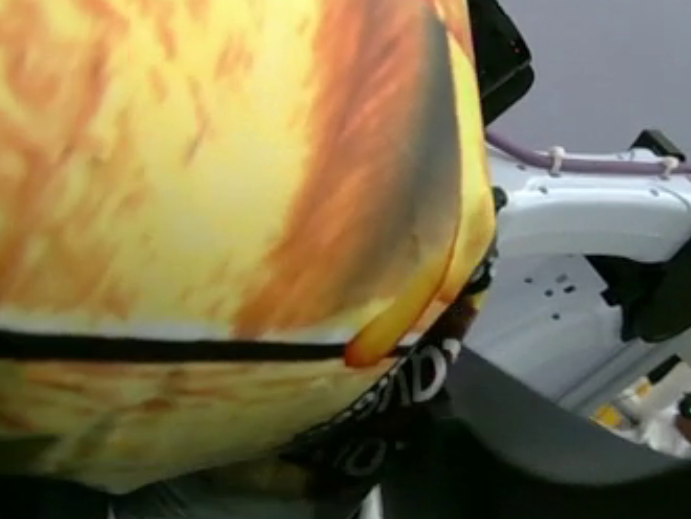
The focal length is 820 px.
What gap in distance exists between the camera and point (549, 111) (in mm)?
836

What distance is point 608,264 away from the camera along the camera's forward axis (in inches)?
23.08

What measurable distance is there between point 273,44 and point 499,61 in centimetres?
31.3

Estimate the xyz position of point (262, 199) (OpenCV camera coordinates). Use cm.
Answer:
(-0.8, -0.5, 7.3)

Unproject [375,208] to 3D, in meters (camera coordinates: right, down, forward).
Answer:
(0.003, -0.005, 0.082)

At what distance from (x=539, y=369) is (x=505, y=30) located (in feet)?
0.99

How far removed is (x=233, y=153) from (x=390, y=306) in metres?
0.03

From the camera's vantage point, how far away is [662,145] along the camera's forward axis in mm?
597

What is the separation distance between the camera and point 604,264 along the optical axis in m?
0.59

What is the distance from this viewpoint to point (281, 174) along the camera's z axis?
7.4cm

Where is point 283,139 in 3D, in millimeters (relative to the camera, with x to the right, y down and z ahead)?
(-6, -11, 74)

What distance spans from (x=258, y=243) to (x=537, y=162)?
442 mm

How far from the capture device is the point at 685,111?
824 mm

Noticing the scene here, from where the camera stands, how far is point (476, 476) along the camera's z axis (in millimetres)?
77

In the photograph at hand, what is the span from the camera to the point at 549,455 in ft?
0.24

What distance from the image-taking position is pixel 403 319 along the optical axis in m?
0.09

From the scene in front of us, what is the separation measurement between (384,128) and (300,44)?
0.01 m
